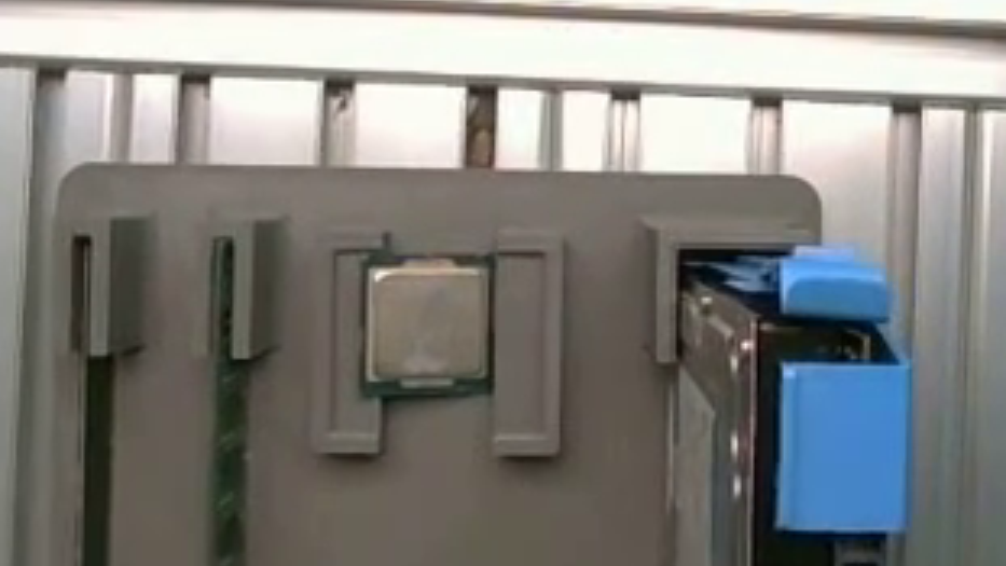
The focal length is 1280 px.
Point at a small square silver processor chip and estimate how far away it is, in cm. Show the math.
Location: (428, 305)
Opposite edges: (428, 260), (428, 392)
Size in the image = 392 - 260 = 132 px
Actual size ≈ 3.5 cm
Depth = focal length × actual size / size in the image = 1280 × 3.5 / 132 = 33.9 cm
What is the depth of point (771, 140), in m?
0.36
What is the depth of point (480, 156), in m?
0.36
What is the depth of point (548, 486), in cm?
34.7
